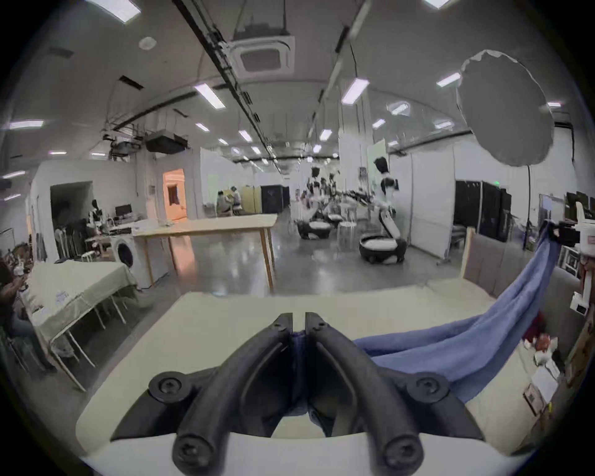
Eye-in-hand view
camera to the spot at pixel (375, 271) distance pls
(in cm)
About 221.1cm
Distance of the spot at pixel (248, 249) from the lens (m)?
About 3.481m
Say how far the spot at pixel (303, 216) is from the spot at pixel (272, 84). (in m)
About 5.182m
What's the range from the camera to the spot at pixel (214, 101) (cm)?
About 301.0cm
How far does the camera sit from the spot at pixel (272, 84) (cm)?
About 468.4cm
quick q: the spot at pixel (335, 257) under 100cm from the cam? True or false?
False
